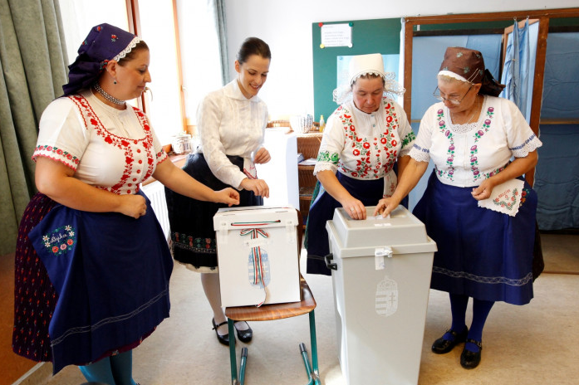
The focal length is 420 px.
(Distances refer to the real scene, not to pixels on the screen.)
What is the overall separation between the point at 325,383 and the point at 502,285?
91 centimetres

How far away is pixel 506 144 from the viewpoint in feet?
5.69

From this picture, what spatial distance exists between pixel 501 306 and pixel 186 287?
6.79ft

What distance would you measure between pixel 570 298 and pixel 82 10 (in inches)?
135

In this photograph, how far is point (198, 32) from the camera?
12.3ft

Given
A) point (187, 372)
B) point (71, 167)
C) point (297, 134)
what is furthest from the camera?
point (297, 134)

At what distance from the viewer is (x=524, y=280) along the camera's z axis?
180 centimetres

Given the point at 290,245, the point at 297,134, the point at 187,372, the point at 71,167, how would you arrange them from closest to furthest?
the point at 71,167 < the point at 290,245 < the point at 187,372 < the point at 297,134

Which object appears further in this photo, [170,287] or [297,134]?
[297,134]

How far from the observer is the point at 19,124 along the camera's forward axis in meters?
1.72

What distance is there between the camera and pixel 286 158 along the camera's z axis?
3.42m

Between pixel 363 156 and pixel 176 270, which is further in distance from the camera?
pixel 176 270

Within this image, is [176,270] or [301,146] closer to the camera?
[176,270]

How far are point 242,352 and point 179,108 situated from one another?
2388mm

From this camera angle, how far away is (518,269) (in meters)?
1.78

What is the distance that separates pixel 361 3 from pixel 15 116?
3.02 metres

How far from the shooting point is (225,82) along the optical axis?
3.86m

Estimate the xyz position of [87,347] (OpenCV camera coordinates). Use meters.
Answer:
(-0.67, 0.51, 1.39)

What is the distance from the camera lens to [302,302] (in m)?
1.73

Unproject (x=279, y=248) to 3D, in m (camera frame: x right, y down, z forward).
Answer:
(-0.04, 0.23, 1.69)

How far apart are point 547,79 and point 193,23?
307cm

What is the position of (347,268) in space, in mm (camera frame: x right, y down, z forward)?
(225, 293, 1604)

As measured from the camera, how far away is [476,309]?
2.00 metres
